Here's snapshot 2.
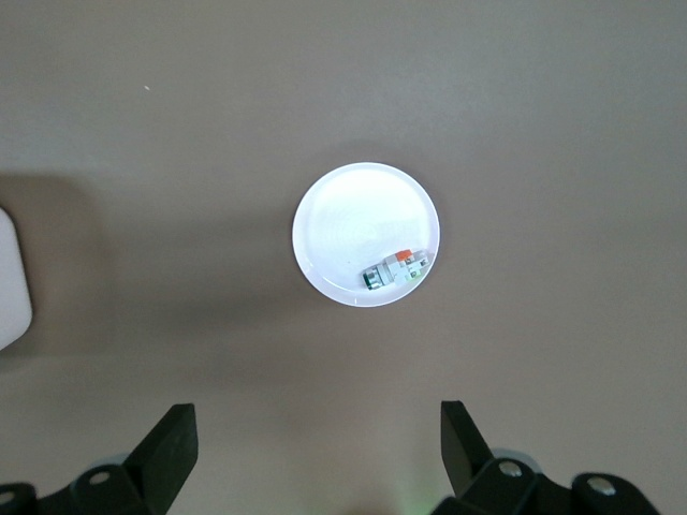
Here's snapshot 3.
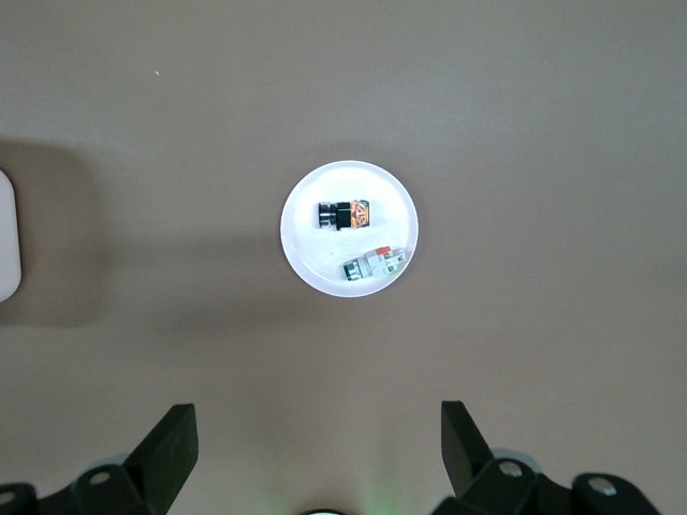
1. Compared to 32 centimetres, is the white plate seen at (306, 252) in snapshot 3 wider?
No.
